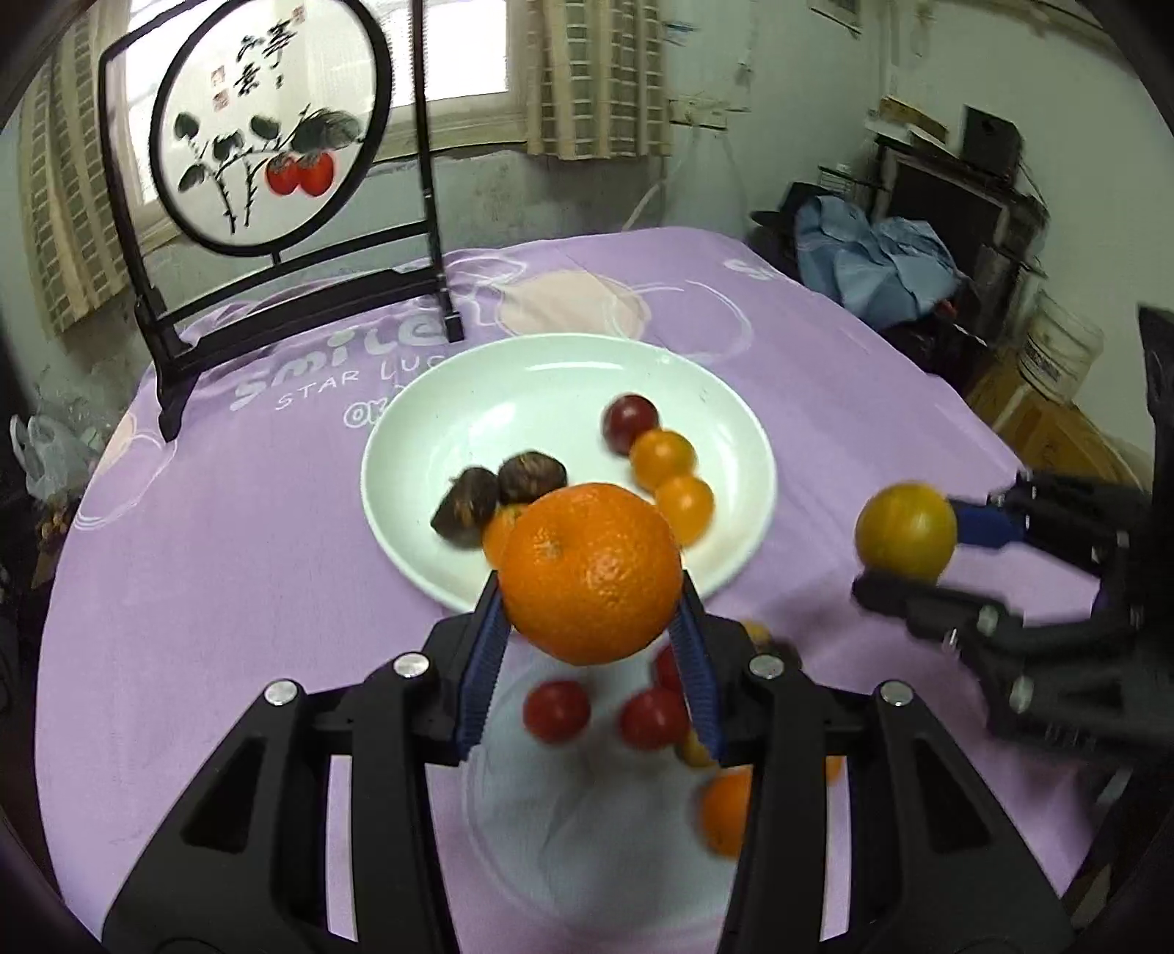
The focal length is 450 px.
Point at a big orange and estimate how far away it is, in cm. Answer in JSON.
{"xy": [588, 577], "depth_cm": 9.2}
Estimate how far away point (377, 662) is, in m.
0.197
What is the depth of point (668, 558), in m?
0.101
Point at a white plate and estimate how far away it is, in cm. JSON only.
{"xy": [495, 402], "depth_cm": 33.3}
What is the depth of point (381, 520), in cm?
22.3
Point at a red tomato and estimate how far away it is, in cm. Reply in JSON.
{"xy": [556, 710], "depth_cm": 16.9}
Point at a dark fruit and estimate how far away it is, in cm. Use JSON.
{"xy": [629, 415], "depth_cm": 27.9}
